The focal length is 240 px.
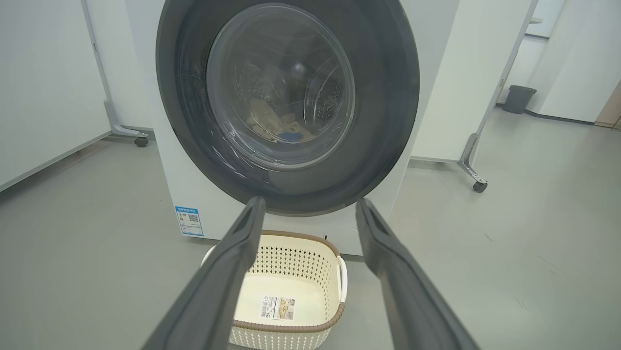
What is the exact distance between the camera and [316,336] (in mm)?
427

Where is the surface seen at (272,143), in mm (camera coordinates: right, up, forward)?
(-89, 61, 561)

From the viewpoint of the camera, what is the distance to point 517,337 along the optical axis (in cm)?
54.9

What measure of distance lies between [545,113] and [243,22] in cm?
408.5

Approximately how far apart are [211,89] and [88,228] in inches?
27.02

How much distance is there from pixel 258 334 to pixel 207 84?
492 mm

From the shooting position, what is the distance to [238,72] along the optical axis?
1.598ft

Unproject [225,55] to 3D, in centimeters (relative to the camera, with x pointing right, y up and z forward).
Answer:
(-16.5, 22.3, 46.0)

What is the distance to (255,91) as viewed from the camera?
510 millimetres

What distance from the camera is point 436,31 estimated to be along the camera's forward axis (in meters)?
0.40

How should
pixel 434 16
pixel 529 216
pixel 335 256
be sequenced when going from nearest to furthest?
pixel 434 16 → pixel 335 256 → pixel 529 216

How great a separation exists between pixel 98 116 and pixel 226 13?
1.26 m

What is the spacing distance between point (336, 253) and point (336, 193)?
16.7 cm

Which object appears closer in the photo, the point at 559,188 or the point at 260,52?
the point at 260,52

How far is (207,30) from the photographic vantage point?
1.362 ft

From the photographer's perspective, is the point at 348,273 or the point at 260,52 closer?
the point at 260,52

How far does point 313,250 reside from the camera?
0.61m

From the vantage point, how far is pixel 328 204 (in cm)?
47.9

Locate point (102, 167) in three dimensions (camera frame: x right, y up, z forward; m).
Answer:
(-0.968, 0.006, 1.072)

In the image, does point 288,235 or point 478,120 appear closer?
point 288,235

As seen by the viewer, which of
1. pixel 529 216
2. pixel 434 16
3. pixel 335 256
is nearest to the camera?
pixel 434 16

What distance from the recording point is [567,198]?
1174 millimetres

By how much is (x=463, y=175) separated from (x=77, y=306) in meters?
1.63
